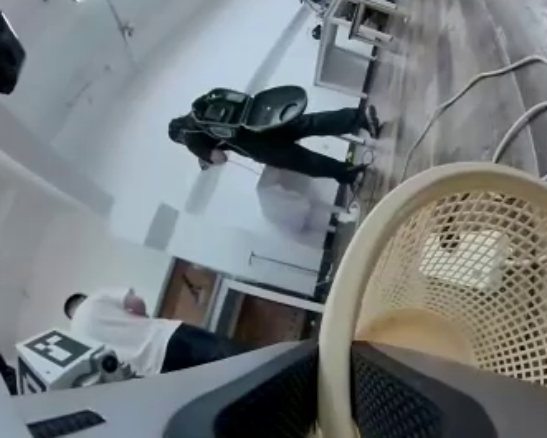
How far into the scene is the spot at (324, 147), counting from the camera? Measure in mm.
Approximately 2727 millimetres.
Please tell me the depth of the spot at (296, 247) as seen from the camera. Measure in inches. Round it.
Approximately 87 inches.
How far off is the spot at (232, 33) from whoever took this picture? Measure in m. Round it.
Approximately 3.26 metres.
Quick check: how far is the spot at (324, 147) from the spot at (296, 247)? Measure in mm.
Approximately 1237 millimetres.
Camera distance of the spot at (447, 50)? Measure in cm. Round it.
Approximately 62 centimetres.
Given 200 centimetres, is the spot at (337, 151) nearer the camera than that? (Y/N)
N.
